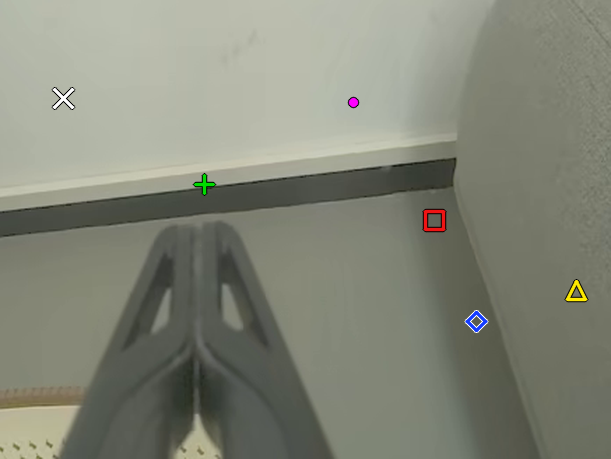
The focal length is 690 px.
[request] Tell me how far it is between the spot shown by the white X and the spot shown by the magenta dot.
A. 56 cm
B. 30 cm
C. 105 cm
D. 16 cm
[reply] B
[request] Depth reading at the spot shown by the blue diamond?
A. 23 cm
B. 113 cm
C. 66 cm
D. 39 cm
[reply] C
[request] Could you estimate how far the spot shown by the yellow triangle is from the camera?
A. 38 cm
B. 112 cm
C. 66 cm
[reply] A
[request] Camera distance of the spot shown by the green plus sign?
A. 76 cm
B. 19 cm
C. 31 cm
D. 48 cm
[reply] A
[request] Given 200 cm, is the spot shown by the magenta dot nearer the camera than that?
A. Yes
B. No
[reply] A
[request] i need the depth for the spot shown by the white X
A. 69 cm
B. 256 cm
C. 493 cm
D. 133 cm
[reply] A
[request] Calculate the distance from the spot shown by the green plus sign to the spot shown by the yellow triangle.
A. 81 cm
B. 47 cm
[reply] B
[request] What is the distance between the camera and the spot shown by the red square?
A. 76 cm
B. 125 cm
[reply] A
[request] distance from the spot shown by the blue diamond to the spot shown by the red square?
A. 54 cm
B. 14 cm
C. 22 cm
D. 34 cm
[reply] B
